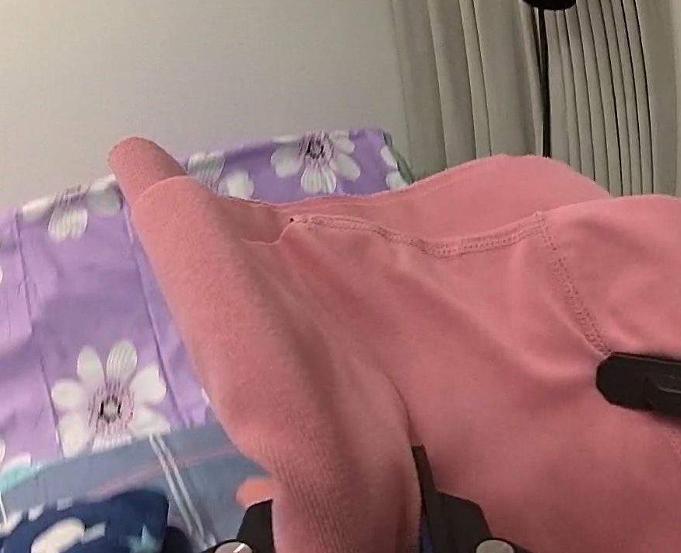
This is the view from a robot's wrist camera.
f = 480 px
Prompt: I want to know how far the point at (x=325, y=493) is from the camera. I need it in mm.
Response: roughly 77 millimetres

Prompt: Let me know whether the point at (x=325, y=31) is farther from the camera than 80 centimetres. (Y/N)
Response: Y

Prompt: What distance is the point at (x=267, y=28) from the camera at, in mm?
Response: roughly 1247 millimetres

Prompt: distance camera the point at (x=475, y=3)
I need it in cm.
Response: roughly 118 centimetres

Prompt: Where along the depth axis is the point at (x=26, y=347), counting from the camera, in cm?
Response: roughly 79 centimetres

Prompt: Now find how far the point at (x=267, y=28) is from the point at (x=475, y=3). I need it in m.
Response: roughly 0.60 metres

